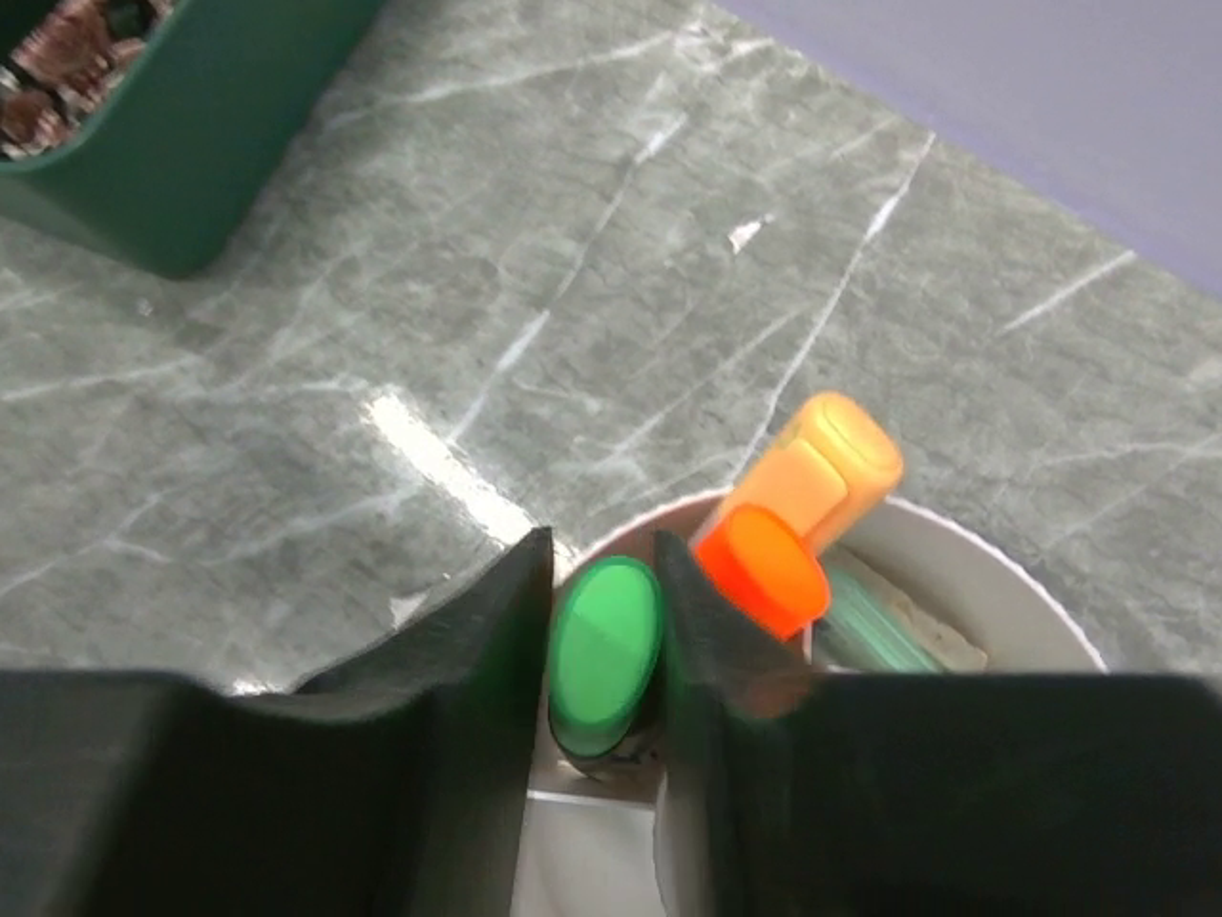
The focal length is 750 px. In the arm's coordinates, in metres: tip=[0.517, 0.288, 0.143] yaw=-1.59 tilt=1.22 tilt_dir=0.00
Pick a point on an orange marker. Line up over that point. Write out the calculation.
Orange marker: at (833, 463)
Where the gripper would land: (610, 573)
Offset right in the picture: about 0.046 m
Offset up in the picture: about 0.014 m
Picture right, in the arm's axes = (cos(yaw), sin(yaw)) = (cos(-1.59), sin(-1.59)) = (-0.019, -1.000)
Picture up, in the arm's axes = (-sin(yaw), cos(yaw)) = (1.000, -0.019)
Move = offset right * picture right + offset up * picture up = 0.046 * (-0.019, -1.000) + 0.014 * (1.000, -0.019) = (0.013, -0.046) m
Goal = tip + move = (0.517, 0.288) + (0.013, -0.046) = (0.530, 0.242) m
Distance to move = sqrt(0.013^2 + (-0.046)^2) = 0.048 m
Lined up before moving (within 0.02 m)? 0.048 >= 0.02, so no
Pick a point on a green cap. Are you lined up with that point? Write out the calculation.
Green cap: at (608, 621)
Where the gripper would land: (610, 573)
Offset right in the picture: about 0.004 m
Offset up in the picture: about -0.017 m
Picture right, in the arm's axes = (cos(yaw), sin(yaw)) = (cos(-1.59), sin(-1.59)) = (-0.019, -1.000)
Picture up, in the arm's axes = (-sin(yaw), cos(yaw)) = (1.000, -0.019)
Move = offset right * picture right + offset up * picture up = 0.004 * (-0.019, -1.000) + (-0.017) * (1.000, -0.019) = (-0.017, -0.004) m
Goal = tip + move = (0.517, 0.288) + (-0.017, -0.004) = (0.500, 0.284) m
Distance to move = sqrt((-0.017)^2 + (-0.004)^2) = 0.017 m
Lined up (within 0.02 m)? 0.017 < 0.02, so yes
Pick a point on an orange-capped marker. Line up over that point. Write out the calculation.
Orange-capped marker: at (753, 554)
Where the gripper would land: (610, 573)
Offset right in the picture: about 0.030 m
Offset up in the picture: about -0.003 m
Picture right, in the arm's axes = (cos(yaw), sin(yaw)) = (cos(-1.59), sin(-1.59)) = (-0.019, -1.000)
Picture up, in the arm's axes = (-sin(yaw), cos(yaw)) = (1.000, -0.019)
Move = offset right * picture right + offset up * picture up = 0.030 * (-0.019, -1.000) + (-0.003) * (1.000, -0.019) = (-0.004, -0.030) m
Goal = tip + move = (0.517, 0.288) + (-0.004, -0.030) = (0.513, 0.258) m
Distance to move = sqrt((-0.004)^2 + (-0.030)^2) = 0.030 m
Lined up before moving (within 0.02 m)? 0.030 >= 0.02, so no
